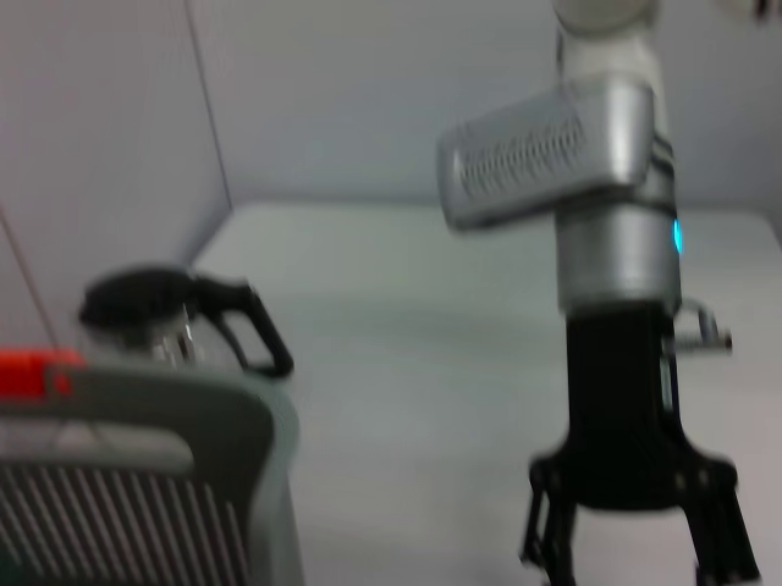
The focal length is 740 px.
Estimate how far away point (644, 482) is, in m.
0.32
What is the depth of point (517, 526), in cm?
47.1
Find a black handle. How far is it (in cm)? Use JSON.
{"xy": [218, 298], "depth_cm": 52.0}
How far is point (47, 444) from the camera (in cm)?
37.5
